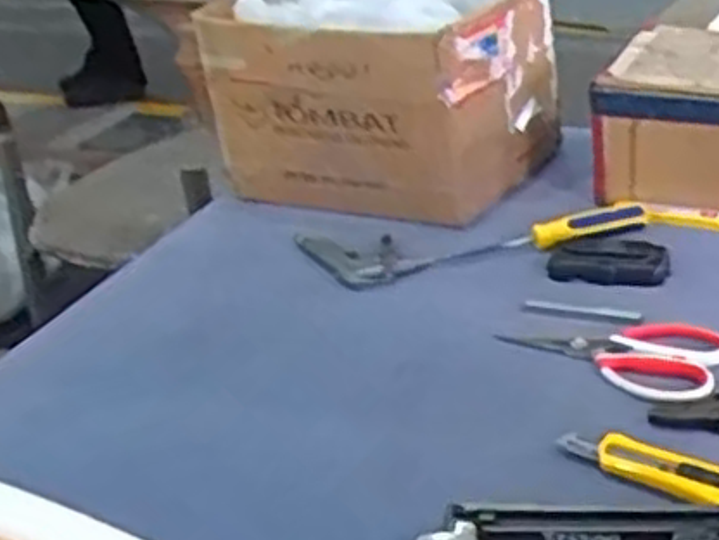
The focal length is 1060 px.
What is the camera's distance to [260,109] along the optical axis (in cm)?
110.5

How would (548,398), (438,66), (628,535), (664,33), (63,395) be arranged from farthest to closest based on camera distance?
(664,33)
(438,66)
(63,395)
(548,398)
(628,535)

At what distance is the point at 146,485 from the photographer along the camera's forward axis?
0.761m

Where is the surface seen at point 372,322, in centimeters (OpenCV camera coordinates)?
(1.3, 4.5, 91.8)

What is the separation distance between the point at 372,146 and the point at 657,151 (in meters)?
0.279

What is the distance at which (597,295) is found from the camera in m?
0.897

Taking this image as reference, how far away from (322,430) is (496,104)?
0.415 meters

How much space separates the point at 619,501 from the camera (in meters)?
0.650

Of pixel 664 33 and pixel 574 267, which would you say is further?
pixel 664 33

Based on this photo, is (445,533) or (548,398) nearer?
(445,533)

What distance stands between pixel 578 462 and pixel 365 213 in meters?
0.420

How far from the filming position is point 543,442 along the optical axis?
74.4 centimetres

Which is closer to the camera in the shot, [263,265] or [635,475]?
[635,475]

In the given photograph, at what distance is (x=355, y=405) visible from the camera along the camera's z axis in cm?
82.3

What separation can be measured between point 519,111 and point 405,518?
528 millimetres

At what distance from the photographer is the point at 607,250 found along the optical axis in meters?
0.952

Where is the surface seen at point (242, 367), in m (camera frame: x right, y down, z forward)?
(-0.093, 0.081, 0.910)

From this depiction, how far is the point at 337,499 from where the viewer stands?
731 millimetres

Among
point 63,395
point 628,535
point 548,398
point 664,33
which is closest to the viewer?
point 628,535

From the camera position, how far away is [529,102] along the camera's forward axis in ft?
3.617

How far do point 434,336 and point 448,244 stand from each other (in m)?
0.155

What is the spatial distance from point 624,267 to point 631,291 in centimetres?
3.2

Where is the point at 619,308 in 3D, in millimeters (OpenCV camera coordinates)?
(218, 32, 875)
